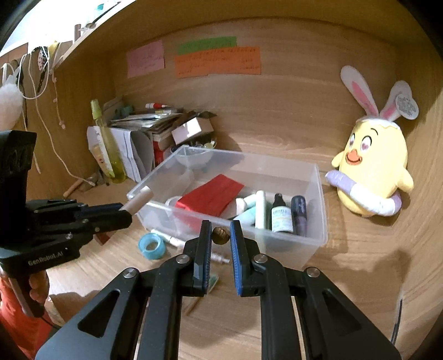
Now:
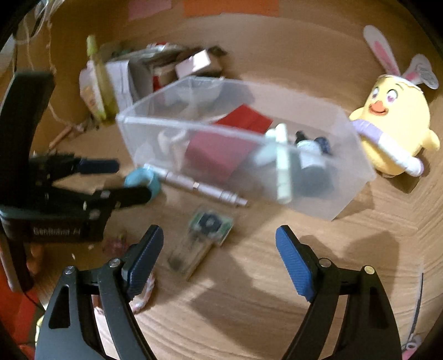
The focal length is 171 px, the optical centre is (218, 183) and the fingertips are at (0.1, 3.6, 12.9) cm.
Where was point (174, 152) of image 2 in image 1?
[174, 219]
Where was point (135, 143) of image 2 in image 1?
[143, 211]
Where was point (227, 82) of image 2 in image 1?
[214, 151]
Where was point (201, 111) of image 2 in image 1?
[197, 173]
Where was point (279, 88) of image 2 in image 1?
[259, 154]
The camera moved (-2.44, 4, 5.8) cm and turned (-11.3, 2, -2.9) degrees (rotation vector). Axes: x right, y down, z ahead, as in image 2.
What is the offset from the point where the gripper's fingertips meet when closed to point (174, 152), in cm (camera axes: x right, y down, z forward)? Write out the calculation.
In image 1: (174, 219)
Lens distortion: too large to triangulate
Estimated depth ≈ 16.7 cm
Right of the camera = (x − centre x) × depth ÷ focal length = (174 − 218) × 16.7 ÷ 171 = -4.3 cm
Down from the camera = (y − centre y) × depth ÷ focal length = (152 − 183) × 16.7 ÷ 171 = -3.0 cm
Offset = (right, down, depth) − fingertips = (-4.3, -3.0, 16.7) − (0.1, 3.6, 12.9) = (-4.4, -6.6, 3.8) cm
Between the fingers? no
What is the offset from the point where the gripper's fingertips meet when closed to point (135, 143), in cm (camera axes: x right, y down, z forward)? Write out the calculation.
In image 1: (143, 211)
Lens distortion: too large to triangulate
Estimated depth ≈ 17.8 cm
Right of the camera ≈ -9.7 cm
Down from the camera ≈ -4.6 cm
Offset = (right, down, depth) − fingertips = (-9.7, -4.6, 17.8) − (0.1, 3.6, 12.9) = (-9.8, -8.2, 4.9) cm
Between the fingers? no
